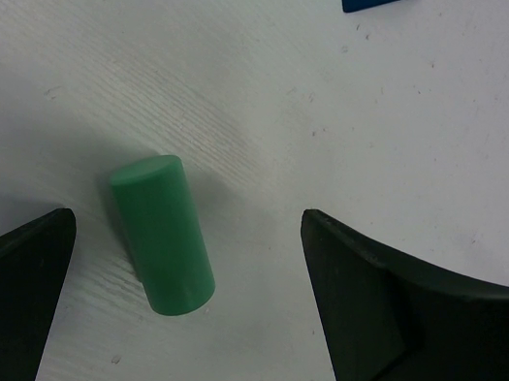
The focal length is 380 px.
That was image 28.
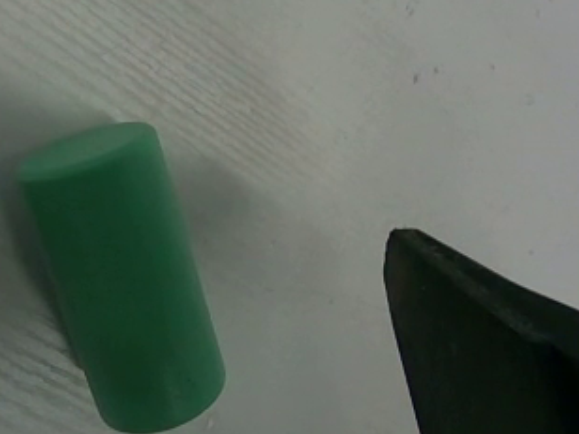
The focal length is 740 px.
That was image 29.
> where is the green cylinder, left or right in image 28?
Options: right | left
left
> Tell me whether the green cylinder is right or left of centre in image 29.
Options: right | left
left
